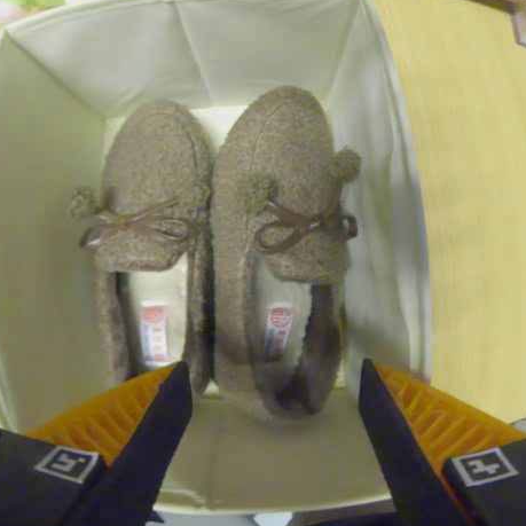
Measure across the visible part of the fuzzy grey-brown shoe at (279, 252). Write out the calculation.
Real span ≈ 6.9 cm
Opposite edges: (213, 249), (346, 256)
Span in pixels = √((346 - 213)² + (256 - 249)²) = 133 px
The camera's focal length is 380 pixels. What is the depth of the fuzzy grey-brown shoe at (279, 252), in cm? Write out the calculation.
Depth = focal length · real span / span in pixels = 380 · 6.9 / 133 = 19.7 cm
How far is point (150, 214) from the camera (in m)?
0.199
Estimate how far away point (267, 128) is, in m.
0.193
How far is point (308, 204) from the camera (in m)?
0.189
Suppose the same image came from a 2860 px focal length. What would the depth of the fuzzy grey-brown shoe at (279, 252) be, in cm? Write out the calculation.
Depth = focal length · real span / span in pixels = 2860 · 6.9 / 133 = 148.4 cm
